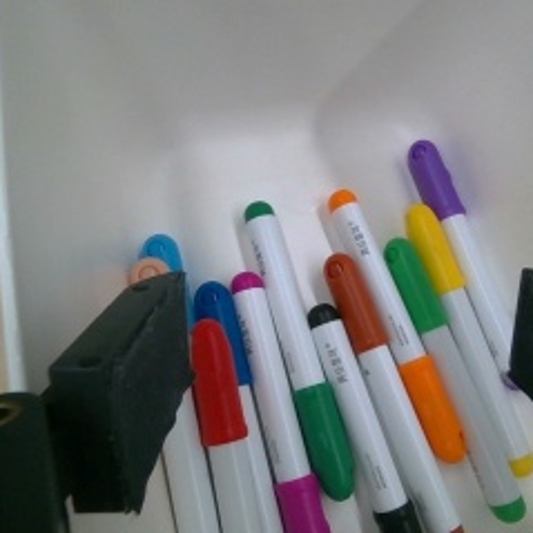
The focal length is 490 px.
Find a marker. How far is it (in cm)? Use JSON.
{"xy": [433, 404], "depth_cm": 20.7}
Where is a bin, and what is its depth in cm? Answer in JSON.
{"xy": [297, 81], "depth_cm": 21.0}
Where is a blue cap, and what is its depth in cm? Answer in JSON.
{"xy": [212, 295], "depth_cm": 21.0}
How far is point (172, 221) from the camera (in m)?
0.221
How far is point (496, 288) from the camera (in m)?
0.236
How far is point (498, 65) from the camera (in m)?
0.194
